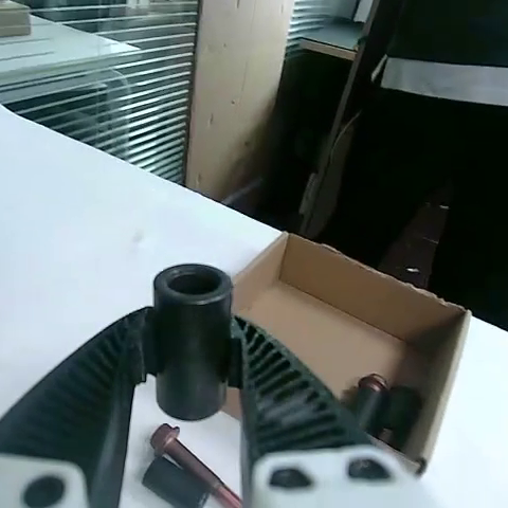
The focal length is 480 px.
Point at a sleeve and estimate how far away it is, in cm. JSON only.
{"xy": [192, 319], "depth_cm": 12.0}
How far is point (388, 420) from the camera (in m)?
0.302
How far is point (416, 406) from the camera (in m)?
0.310
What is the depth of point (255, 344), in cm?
12.1
